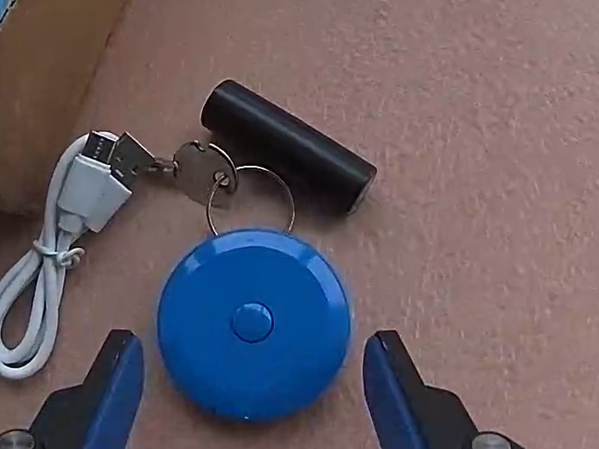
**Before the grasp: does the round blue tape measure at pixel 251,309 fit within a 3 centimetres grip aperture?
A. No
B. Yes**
A. No

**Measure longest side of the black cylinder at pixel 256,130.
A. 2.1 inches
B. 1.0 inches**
A. 2.1 inches

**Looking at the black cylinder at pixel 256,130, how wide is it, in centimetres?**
1.7 centimetres

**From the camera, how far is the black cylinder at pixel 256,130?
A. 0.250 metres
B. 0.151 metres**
B. 0.151 metres

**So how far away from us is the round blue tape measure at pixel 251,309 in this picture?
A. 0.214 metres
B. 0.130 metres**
B. 0.130 metres

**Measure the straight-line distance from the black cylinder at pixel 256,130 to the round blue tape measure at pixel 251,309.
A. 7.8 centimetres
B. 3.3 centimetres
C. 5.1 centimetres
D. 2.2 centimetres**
C. 5.1 centimetres

